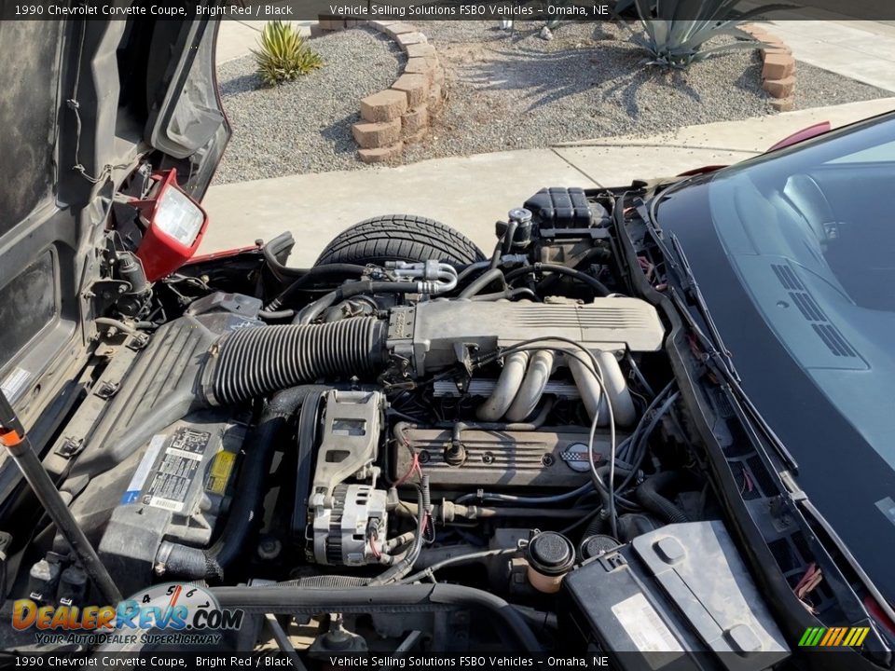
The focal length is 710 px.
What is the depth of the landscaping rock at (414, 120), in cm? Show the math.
Endpoints: (415, 108), (415, 140)
Actual span ≈ 28.8 cm
Apparent span = 140 − 108 = 32 px
Distance from the camera = focal length × actual span / apparent span = 710 × 28.8 / 32 = 639.0 cm
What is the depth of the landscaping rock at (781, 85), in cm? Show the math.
Endpoints: (761, 87), (796, 81)
Actual span ≈ 34.9 cm
Apparent span = √((796 − 761)² + (87 − 81)²) = 36 px
Distance from the camera = focal length × actual span / apparent span = 710 × 34.9 / 36 = 688.3 cm
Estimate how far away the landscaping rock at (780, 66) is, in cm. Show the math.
Endpoints: (761, 66), (795, 66)
Actual span ≈ 34.5 cm
Apparent span = 795 − 761 = 34 px
Distance from the camera = focal length × actual span / apparent span = 710 × 34.5 / 34 = 720.4 cm
